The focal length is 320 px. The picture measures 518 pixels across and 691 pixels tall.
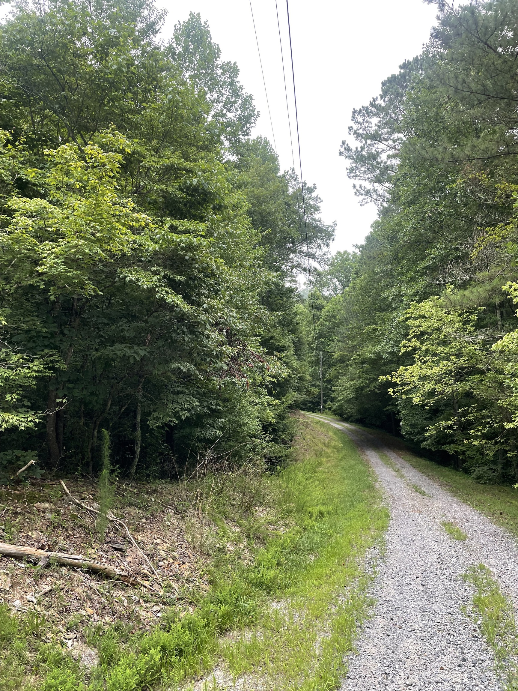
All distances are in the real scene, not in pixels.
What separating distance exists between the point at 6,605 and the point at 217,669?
2191 mm

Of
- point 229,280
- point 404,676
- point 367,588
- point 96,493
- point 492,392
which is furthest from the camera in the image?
point 492,392

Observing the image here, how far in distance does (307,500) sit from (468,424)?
27.5 ft

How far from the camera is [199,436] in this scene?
8.72m

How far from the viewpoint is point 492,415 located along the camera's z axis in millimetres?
10242

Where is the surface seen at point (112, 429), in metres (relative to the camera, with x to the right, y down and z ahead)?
(-3.44, 1.98, 7.50)

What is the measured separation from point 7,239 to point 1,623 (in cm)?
422

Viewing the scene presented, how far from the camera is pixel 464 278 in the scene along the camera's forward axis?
33.8ft

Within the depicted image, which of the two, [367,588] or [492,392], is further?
[492,392]

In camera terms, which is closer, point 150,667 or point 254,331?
point 150,667

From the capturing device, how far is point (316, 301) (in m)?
36.5

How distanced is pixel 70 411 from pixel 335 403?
89.3 feet

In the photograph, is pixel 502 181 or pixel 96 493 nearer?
pixel 96 493

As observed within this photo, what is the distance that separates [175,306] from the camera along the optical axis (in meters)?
5.73

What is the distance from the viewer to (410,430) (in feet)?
60.1

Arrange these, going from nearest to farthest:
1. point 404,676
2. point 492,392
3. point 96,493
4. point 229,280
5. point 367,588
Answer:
point 404,676 < point 367,588 < point 96,493 < point 229,280 < point 492,392

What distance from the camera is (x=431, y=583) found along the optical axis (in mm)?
4855

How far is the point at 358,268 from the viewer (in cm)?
3309

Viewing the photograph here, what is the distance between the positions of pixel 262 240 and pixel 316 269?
5.14 metres

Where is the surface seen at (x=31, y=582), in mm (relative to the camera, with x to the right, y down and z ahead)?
(-2514, 2614, 3523)

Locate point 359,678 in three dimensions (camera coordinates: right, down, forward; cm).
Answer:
(97, 322, 309)

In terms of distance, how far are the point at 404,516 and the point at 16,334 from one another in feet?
30.8

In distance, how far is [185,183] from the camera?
7441 mm
